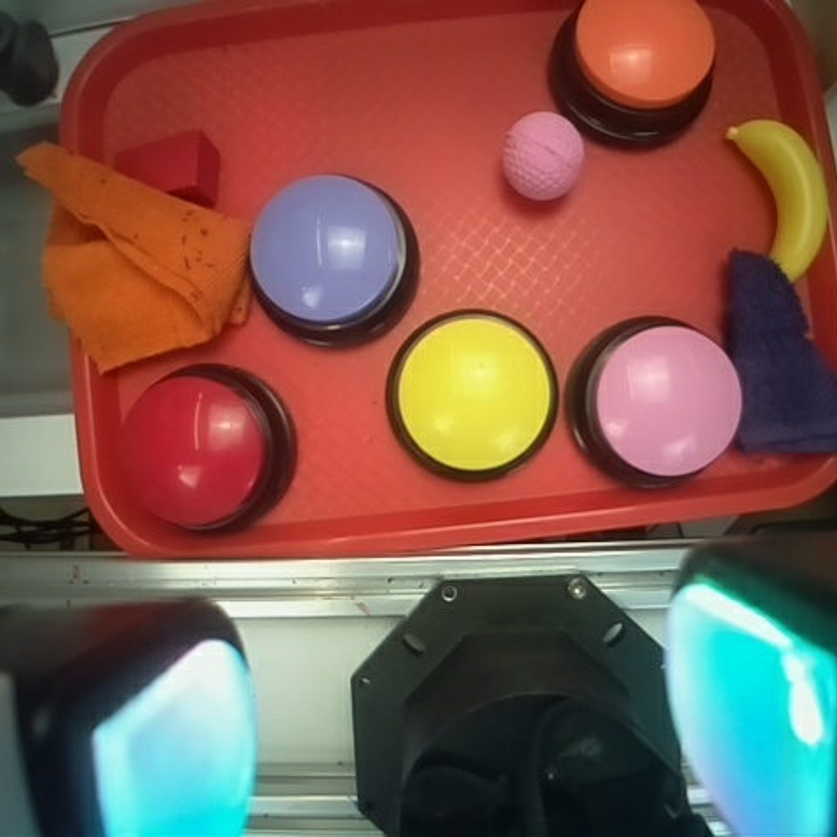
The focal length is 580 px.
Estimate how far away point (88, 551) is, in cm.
30.3
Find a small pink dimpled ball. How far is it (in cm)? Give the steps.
Position in the image: (543, 156)
Opposite edges: (543, 112), (543, 201)
Size in the image = 201 - 112 = 89 px
Actual size: about 4.2 cm
Depth = focal length * actual size / size in the image = 580 * 4.2 / 89 = 27.4 cm
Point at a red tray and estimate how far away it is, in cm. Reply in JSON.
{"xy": [375, 72], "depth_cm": 31.0}
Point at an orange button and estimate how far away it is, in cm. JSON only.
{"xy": [639, 53], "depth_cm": 27.2}
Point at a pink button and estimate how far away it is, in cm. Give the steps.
Position in the image: (668, 398)
Opposite edges: (666, 326), (666, 476)
Size in the image = 476 - 326 = 150 px
Actual size: about 7.3 cm
Depth = focal length * actual size / size in the image = 580 * 7.3 / 150 = 28.2 cm
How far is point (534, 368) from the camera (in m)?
0.277
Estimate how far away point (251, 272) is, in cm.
29.9
